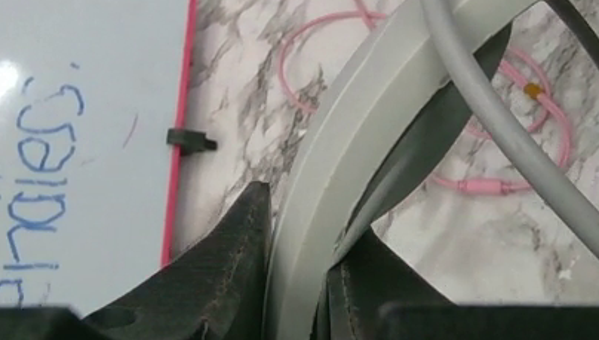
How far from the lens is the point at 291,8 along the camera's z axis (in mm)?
554

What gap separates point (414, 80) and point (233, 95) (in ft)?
1.565

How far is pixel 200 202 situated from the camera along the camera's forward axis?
1.803 feet

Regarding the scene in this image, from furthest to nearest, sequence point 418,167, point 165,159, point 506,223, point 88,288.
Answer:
point 165,159 > point 88,288 > point 506,223 > point 418,167

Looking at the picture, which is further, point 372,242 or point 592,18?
point 592,18

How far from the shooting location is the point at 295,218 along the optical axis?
100 millimetres

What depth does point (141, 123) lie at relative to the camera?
0.532 metres

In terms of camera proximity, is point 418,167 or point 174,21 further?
point 174,21

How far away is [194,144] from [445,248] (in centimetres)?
22.1

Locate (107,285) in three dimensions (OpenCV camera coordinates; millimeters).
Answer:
(-145, 86, 501)

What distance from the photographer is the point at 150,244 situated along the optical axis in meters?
0.518

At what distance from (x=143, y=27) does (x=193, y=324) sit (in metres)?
0.510

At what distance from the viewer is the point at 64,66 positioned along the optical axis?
518 millimetres

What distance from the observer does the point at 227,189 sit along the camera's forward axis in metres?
0.540

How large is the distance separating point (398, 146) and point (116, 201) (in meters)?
0.443

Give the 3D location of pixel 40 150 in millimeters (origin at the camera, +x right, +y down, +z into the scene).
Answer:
(-198, -16, 501)

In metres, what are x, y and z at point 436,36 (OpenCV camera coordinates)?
(0.019, -0.019, 0.089)

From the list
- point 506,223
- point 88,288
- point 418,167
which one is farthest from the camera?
point 88,288

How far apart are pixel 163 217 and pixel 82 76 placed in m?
0.131

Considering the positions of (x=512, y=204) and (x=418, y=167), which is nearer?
(x=418, y=167)

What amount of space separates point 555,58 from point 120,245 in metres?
0.353

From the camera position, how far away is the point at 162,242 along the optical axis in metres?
0.521

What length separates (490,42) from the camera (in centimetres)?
9.8
